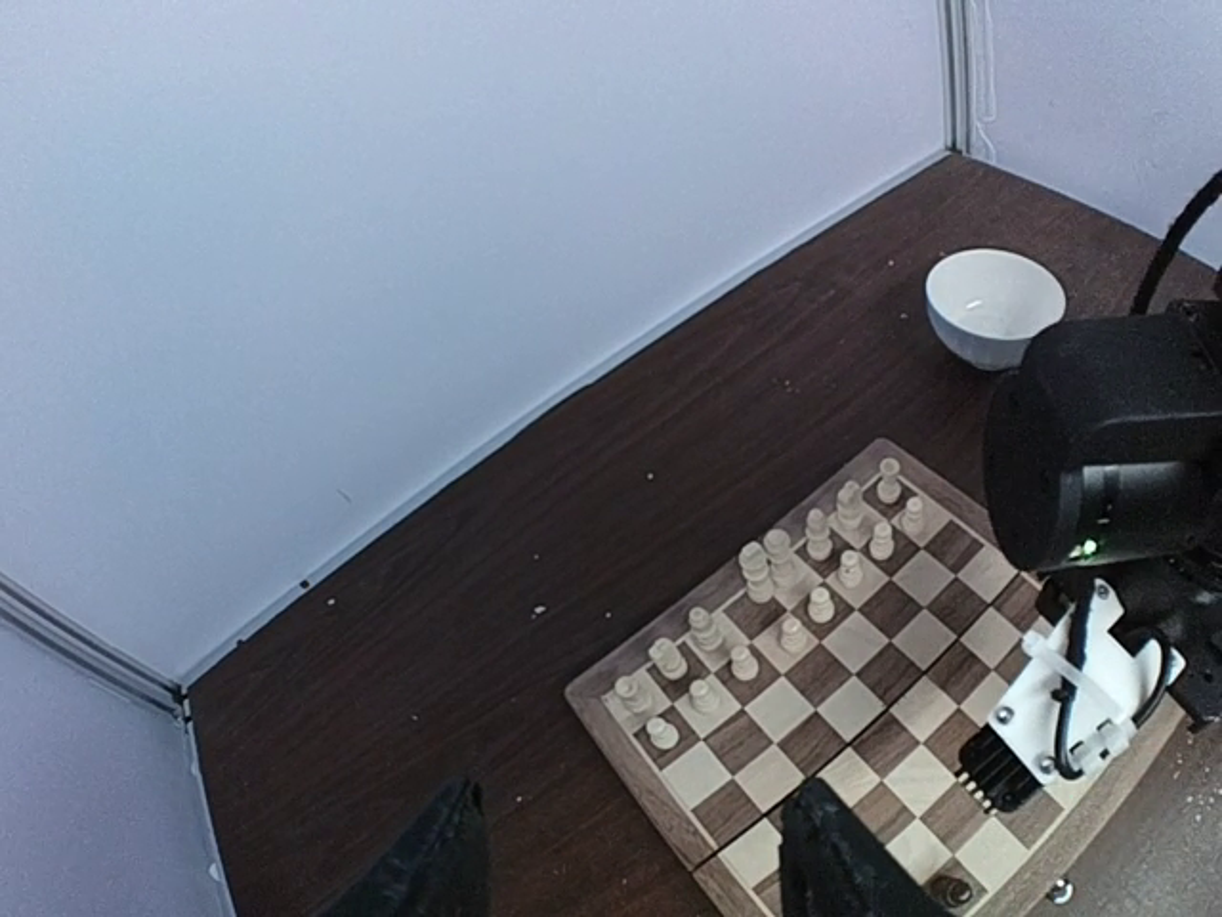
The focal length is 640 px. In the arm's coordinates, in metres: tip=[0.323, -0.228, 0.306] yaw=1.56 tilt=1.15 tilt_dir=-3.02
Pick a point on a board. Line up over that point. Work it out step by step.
Board: pixel (892, 682)
Where the gripper would land: (778, 896)
Offset right in the image ≈ 0.079 m
Offset up in the image ≈ 0.112 m
Image right, in the arm's axes = (cos(yaw), sin(yaw)) = (cos(1.56), sin(1.56)) = (0.011, 1.000)
Image up, in the arm's axes = (-sin(yaw), cos(yaw)) = (-1.000, 0.011)
Move = offset right · image right + offset up · image up = 0.079 · (0.011, 1.000) + 0.112 · (-1.000, 0.011) = (-0.111, 0.080) m
New position = tip + move = (0.323, -0.228) + (-0.111, 0.080) = (0.212, -0.148) m
Distance to move = √((-0.111)² + 0.080²) = 0.137 m
Lined up already (within 0.02 m)? 0.137 ≥ 0.02, so no
